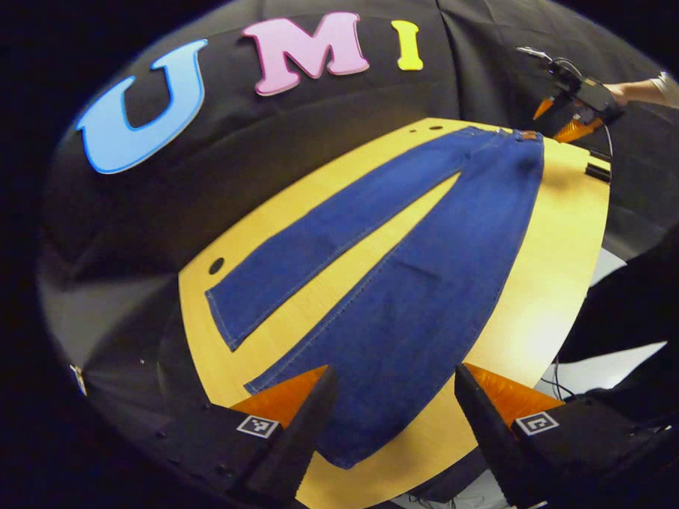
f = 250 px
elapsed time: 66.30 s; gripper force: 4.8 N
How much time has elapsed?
66.30 s
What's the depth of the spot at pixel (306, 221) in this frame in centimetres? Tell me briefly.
Around 52.7 cm.
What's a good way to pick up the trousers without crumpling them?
Grip them at the waistband and lift slowly so the legs hang straight.
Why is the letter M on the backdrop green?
The M isn't green; it's pink.
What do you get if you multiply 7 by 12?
84
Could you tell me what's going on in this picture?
A pair of blue jeans lies on a yellowish wooden table between two robot-style grippers, with large colourful letters on a dark backdrop behind it.
